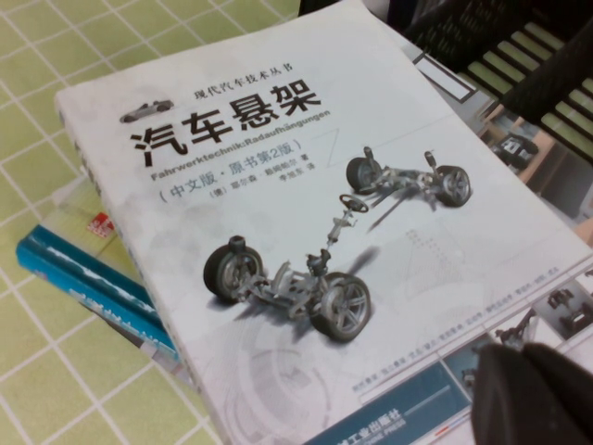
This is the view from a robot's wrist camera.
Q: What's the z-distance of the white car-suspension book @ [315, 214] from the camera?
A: approx. 10.6 inches
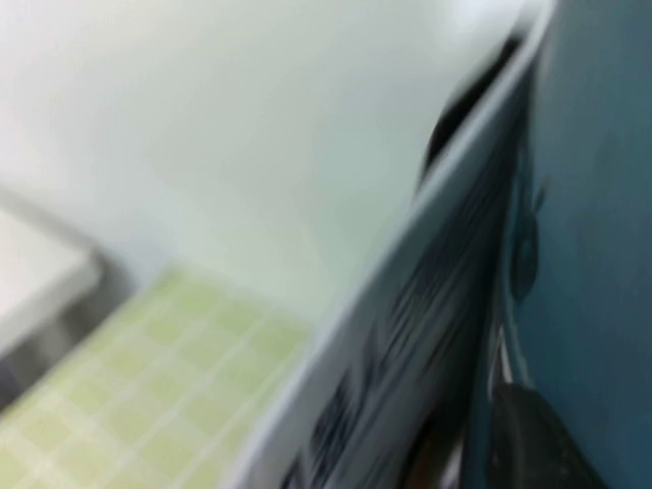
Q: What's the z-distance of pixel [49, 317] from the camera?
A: approx. 25.2 inches
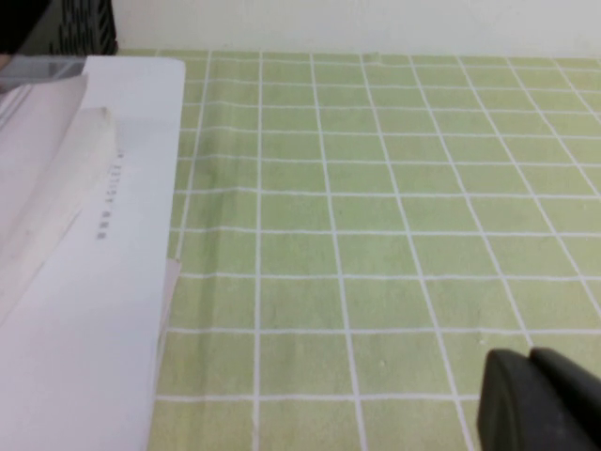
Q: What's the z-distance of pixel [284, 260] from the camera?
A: approx. 13.5 inches
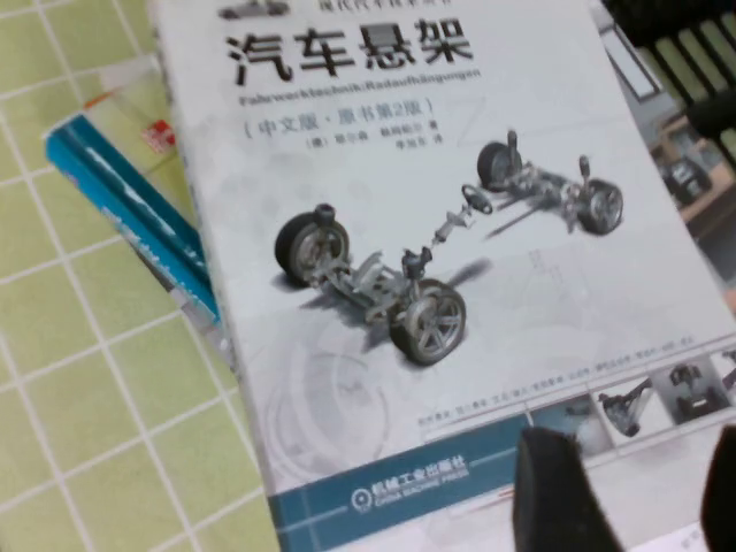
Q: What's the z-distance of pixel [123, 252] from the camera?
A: approx. 14.5 inches
